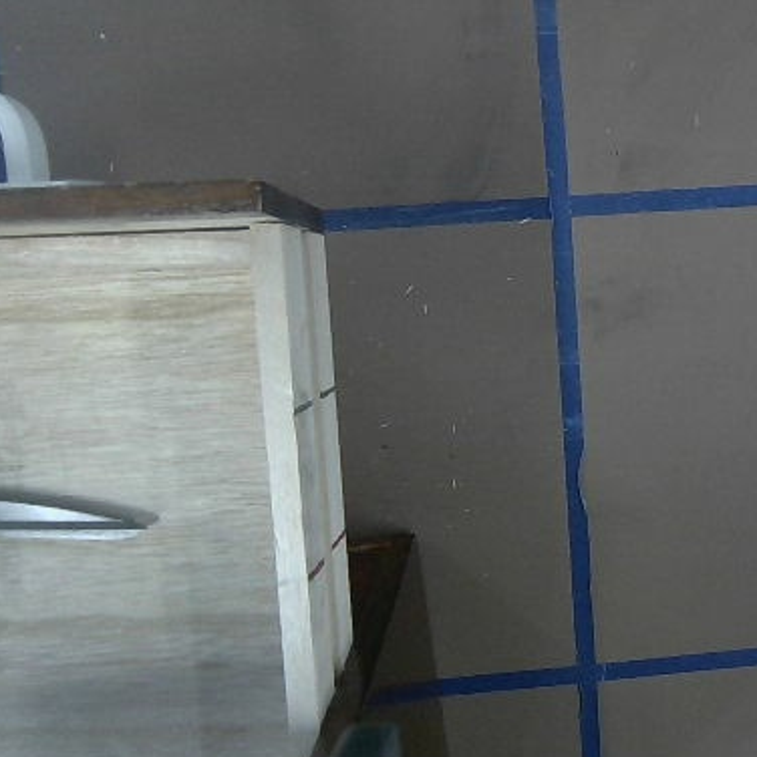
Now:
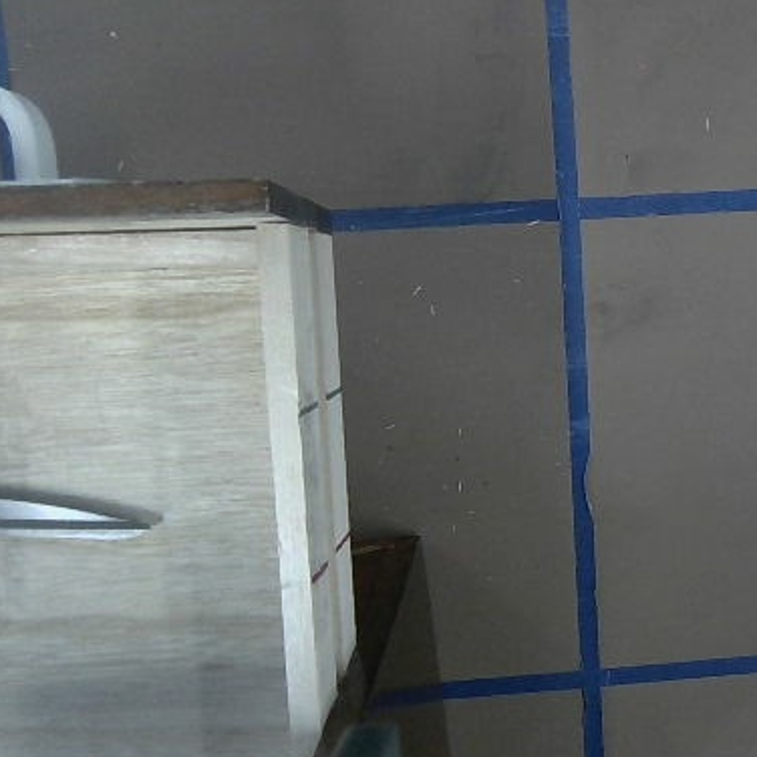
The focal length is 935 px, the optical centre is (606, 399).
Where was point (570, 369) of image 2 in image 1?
[563, 366]
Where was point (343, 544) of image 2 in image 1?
[339, 542]
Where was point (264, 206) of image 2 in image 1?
[257, 206]
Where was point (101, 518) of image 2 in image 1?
[97, 518]
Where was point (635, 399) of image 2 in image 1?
[627, 395]
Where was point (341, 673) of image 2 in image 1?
[338, 670]
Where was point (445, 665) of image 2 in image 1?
[442, 661]
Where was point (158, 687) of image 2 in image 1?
[155, 686]
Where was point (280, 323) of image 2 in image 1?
[274, 322]
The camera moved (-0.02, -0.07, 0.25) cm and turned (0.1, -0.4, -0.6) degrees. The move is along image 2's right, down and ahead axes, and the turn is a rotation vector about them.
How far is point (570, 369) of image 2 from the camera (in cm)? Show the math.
In image 1: (563, 366)
Lens distortion: small
Without the rotation = (563, 366) rotated by (-0.1, 0.4, 0.6) degrees = (570, 367)
Parallax in y = 367 - 369 = -2 px, too small to triangulate
Depth by eye ≈ 45.1 cm
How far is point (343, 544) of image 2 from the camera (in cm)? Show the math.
In image 1: (339, 542)
Lens distortion: small
Without the rotation = (339, 542) rotated by (-0.1, 0.4, 0.6) degrees = (344, 541)
Parallax in y = 541 - 544 = -3 px, too small to triangulate
Depth by eye ≈ 33.2 cm
